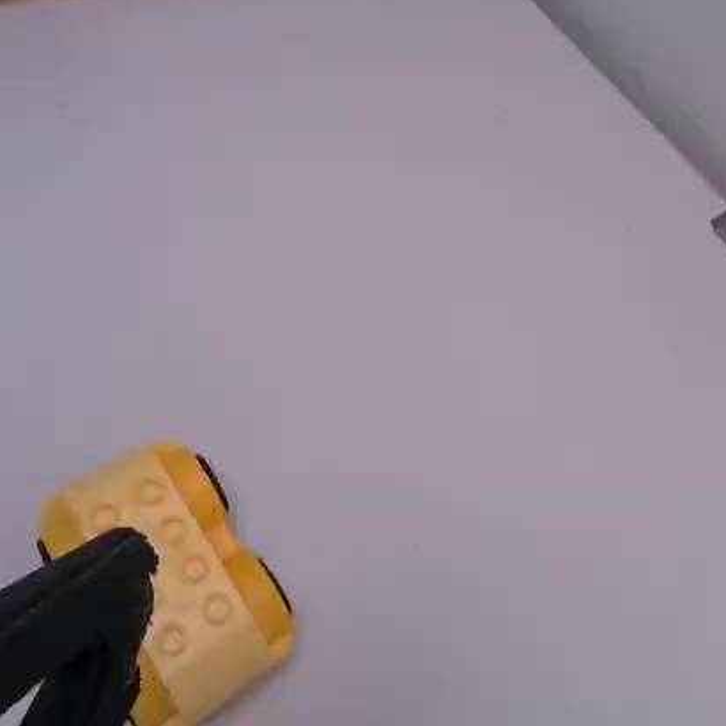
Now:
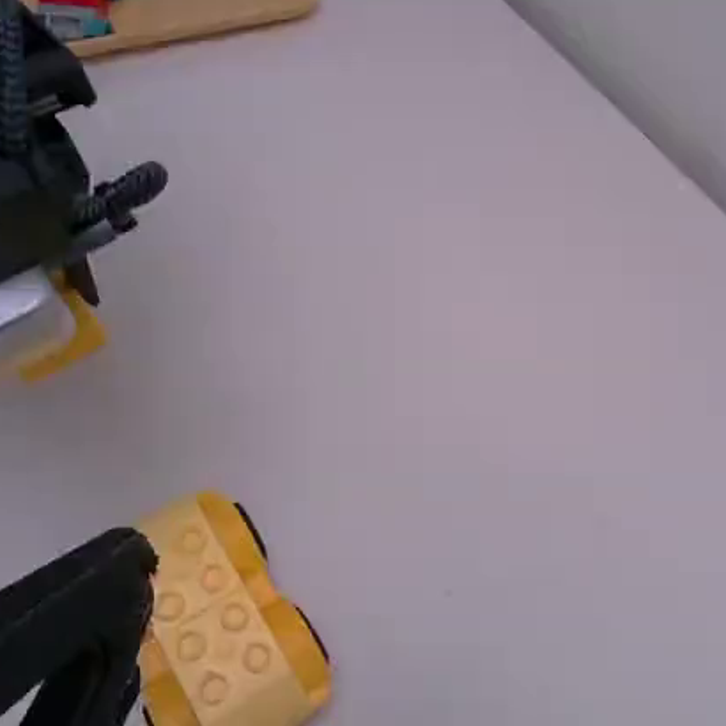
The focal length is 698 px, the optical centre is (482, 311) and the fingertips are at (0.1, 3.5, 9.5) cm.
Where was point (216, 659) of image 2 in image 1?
[176, 610]
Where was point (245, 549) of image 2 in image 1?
[206, 501]
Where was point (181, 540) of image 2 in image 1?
[140, 492]
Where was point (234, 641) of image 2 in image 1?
[194, 592]
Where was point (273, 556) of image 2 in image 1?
[237, 512]
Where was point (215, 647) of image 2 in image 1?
[174, 597]
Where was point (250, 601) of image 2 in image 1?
[211, 552]
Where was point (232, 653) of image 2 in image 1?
[193, 604]
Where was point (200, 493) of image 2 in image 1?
[160, 444]
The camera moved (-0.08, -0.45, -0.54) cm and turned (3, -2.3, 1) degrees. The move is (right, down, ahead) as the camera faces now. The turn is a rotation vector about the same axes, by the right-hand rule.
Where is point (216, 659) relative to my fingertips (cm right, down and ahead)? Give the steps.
In image 1: (176, 610)
Lens distortion: small
Without the rotation = (176, 610) rotated by (-3, 2.3, -1) degrees = (207, 654)
Disparity in x = 207 − 216 = -9 px, too small to triangulate
Depth by eye ≈ 23.3 cm
Right of the camera ≈ -9.0 cm
Down from the camera ≈ 11.8 cm
Offset = (right, down, depth) − fingertips = (-9.0, 11.8, 23.3) − (0.1, 3.5, 9.5) = (-9.1, 8.3, 13.8) cm
Between the fingers? no
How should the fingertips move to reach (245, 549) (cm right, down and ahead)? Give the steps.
In image 1: (206, 501)
Lens distortion: small
Without the rotation = (206, 501) rotated by (-3, 2.3, -1) degrees = (237, 542)
Disparity in x = 237 − 245 = -8 px, too small to triangulate
Depth by eye ≈ 26.1 cm
Right of the camera = (x − centre x) × depth / focal length = (245 − 482) × 26.1 / 698 = -8.9 cm
Down from the camera = (y − centre y) × depth / focal length = (549 − 311) × 26.1 / 698 = 8.9 cm
Offset = (right, down, depth) − fingertips = (-8.9, 8.9, 26.1) − (0.1, 3.5, 9.5) = (-9.0, 5.4, 16.6) cm
Between the fingers? no
